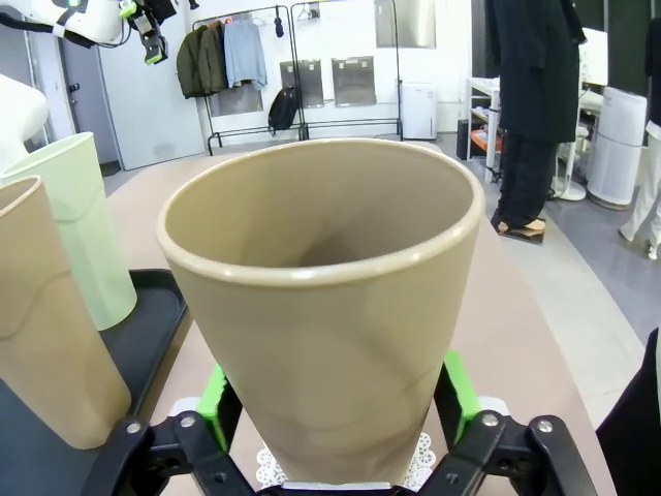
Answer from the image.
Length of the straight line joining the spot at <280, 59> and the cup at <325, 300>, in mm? 3938 millimeters
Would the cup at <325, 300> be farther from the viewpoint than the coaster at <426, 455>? no
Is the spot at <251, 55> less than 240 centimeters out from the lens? no
